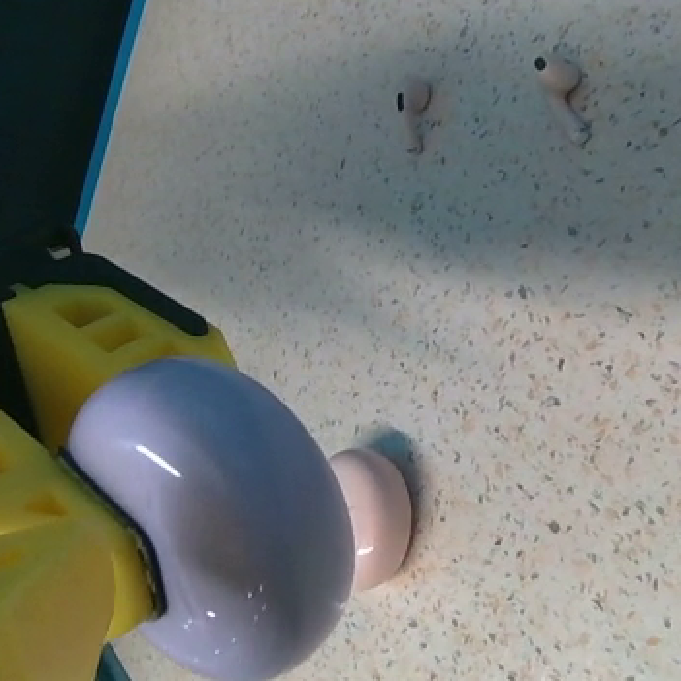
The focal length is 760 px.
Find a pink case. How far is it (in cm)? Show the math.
Location: (377, 515)
Edges: (364, 448), (388, 578)
Size in the image = √((388 - 364)² + (578 - 448)²) = 132 px
Physical size ≈ 4.5 cm
Distance from the camera = focal length · physical size / size in the image = 760 · 4.5 / 132 = 25.9 cm
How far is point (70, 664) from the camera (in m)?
0.084
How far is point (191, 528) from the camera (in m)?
0.099
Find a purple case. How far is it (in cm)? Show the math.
Location: (212, 517)
Edges: (155, 361), (288, 669)
Size in the image = √((288 - 155)² + (669 - 361)²) = 335 px
Physical size ≈ 4.6 cm
Distance from the camera = focal length · physical size / size in the image = 760 · 4.6 / 335 = 10.4 cm
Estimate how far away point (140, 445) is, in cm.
10.0
